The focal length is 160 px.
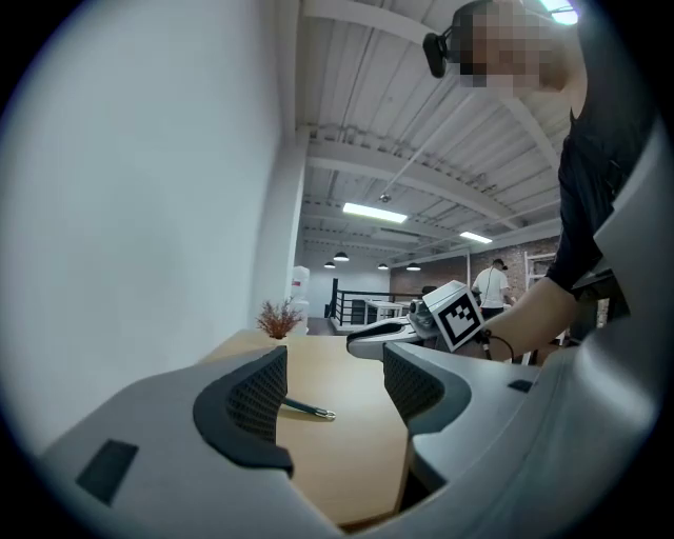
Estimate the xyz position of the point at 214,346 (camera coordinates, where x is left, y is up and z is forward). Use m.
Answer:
(0.601, -0.385, 0.617)

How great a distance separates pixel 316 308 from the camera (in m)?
4.198

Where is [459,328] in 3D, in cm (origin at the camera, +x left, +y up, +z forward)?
(-15.1, -7.5, 16.1)

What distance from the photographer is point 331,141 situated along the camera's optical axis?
1.669 metres

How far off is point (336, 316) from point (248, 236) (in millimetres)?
3446

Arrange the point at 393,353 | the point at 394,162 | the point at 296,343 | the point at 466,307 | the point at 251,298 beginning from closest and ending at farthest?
the point at 393,353, the point at 466,307, the point at 296,343, the point at 251,298, the point at 394,162

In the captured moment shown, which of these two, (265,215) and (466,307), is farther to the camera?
(265,215)

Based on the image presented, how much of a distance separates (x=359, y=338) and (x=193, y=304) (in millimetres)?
640

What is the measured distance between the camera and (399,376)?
71mm

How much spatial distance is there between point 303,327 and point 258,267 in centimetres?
105.5

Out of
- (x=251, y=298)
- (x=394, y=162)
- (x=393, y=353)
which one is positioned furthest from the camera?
(x=394, y=162)

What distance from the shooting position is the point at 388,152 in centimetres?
178.7

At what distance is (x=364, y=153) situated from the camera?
5.651 ft

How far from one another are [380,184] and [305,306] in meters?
2.282

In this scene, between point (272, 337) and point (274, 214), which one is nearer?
point (272, 337)

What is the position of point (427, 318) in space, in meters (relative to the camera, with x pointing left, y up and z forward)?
(-0.126, -0.070, 0.200)

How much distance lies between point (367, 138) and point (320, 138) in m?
0.573

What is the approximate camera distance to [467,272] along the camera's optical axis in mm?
3933

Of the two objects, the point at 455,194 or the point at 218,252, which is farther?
the point at 455,194

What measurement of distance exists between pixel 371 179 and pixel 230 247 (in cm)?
239.1

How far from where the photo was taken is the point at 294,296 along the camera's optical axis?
76.05 inches

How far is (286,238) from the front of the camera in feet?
4.298

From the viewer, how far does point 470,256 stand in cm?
392.2
